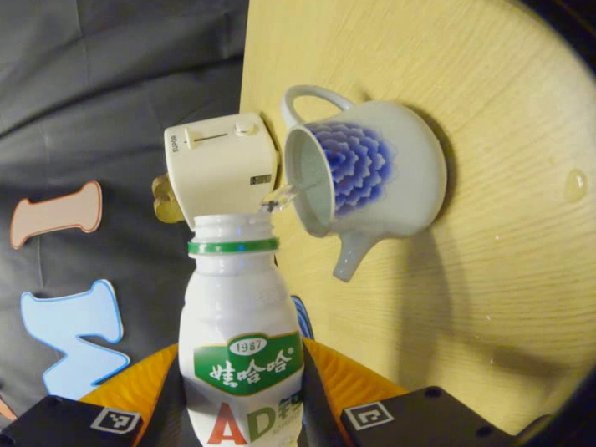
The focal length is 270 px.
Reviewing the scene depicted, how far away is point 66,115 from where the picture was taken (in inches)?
19.09

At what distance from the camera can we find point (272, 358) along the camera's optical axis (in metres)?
0.10

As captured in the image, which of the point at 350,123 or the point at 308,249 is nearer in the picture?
the point at 350,123

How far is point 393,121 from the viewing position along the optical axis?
0.369 ft

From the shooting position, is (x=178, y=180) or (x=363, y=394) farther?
(x=178, y=180)

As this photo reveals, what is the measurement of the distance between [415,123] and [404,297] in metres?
0.14

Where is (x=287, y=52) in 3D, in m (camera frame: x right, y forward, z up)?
(0.001, 0.255, 0.228)

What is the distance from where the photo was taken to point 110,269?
0.47 meters

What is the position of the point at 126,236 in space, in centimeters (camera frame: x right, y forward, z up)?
(-38.1, 50.8, -3.3)

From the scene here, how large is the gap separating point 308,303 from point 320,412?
1.112 feet

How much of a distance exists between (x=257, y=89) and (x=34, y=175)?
2.225 ft

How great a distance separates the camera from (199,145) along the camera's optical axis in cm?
34.3

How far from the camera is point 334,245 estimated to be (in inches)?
11.39

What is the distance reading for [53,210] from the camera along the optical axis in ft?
1.52

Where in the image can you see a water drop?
(573, 185)

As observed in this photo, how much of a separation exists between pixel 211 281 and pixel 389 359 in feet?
0.64

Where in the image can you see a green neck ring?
(234,247)

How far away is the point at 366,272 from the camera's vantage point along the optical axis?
0.24m

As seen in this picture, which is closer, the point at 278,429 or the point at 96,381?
the point at 278,429
